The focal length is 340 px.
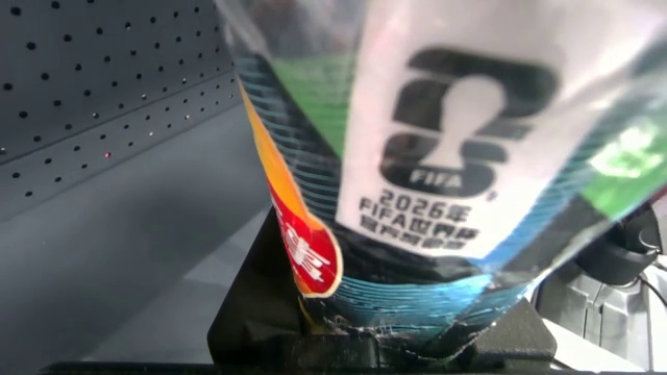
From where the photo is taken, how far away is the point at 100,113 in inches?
12.12

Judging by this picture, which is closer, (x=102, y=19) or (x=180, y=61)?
(x=102, y=19)

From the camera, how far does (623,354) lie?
1.494ft

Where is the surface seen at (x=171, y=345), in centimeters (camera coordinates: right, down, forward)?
(-12.5, 12.0, 26.4)

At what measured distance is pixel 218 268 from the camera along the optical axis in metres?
0.316

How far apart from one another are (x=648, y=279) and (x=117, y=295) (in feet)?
2.366

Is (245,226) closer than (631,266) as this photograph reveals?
Yes

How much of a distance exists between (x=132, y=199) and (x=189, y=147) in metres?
0.092

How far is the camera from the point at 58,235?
0.297m

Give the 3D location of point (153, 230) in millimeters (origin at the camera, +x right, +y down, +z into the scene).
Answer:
(-169, 39, 324)

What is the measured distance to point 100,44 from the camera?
0.274m

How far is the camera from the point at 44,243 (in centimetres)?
28.9

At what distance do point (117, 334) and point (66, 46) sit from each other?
0.219 metres

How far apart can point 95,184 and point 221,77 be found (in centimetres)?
18.5

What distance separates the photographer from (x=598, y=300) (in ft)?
1.664

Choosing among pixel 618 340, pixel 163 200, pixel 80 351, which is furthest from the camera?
pixel 618 340

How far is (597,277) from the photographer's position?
52.9 cm

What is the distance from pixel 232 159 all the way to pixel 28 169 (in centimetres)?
18.4

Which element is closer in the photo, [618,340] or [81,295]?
[81,295]

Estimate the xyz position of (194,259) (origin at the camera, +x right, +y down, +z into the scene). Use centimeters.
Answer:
(-12.7, 6.5, 31.5)

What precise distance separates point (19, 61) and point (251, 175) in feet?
0.713

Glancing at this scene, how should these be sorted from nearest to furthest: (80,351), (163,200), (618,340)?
(80,351)
(163,200)
(618,340)

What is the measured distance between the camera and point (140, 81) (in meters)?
0.326
